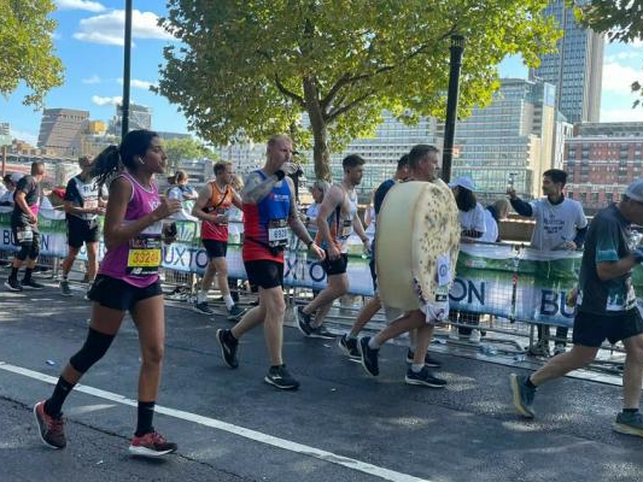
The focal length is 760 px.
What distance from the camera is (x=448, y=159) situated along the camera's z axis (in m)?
11.1

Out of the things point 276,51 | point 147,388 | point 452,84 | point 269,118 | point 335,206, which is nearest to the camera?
point 147,388

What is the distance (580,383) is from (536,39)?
37.7 ft

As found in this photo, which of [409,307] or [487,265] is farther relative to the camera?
[487,265]

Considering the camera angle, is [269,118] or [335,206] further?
[269,118]

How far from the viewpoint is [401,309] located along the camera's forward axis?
6.33 m

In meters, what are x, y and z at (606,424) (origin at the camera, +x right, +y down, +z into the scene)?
(2.11, 1.36, 5.63)

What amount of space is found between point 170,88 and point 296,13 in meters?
3.74

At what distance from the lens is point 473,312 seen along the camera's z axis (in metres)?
8.23

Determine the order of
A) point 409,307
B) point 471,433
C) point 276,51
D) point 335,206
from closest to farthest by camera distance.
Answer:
point 471,433
point 409,307
point 335,206
point 276,51

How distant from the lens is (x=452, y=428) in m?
5.35

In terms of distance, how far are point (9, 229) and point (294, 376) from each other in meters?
8.66

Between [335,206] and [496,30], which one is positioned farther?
[496,30]

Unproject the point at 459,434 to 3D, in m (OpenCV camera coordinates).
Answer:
(0.94, 1.32, 5.21)

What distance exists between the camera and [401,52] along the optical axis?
15200 millimetres

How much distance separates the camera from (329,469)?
439 centimetres

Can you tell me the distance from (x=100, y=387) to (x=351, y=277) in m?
3.96

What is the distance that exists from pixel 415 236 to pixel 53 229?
8.55 metres

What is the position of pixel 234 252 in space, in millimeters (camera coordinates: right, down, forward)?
(-1198, 158, 10532)

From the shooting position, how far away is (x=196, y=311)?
33.2 feet

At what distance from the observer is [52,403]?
4586 mm

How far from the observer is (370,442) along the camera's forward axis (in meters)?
4.91

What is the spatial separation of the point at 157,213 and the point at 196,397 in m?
2.09
